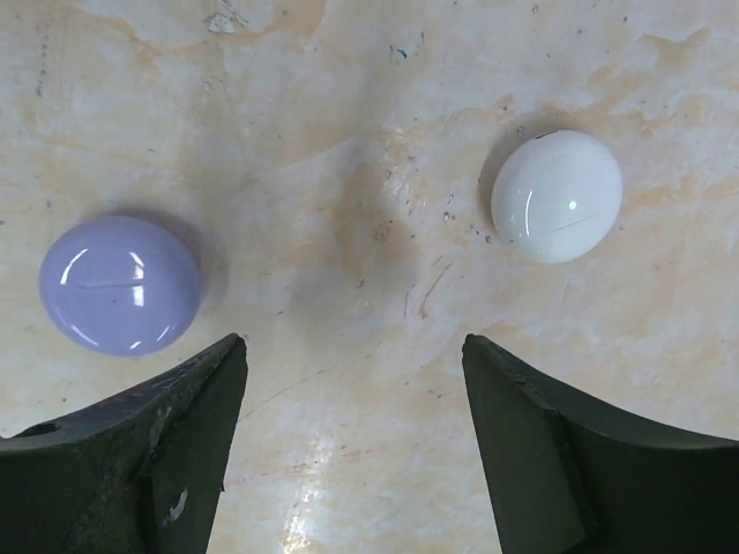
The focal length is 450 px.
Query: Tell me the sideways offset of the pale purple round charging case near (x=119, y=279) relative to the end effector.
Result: 7 cm left or so.
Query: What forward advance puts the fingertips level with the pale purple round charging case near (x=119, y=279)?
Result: Roughly 1 cm.
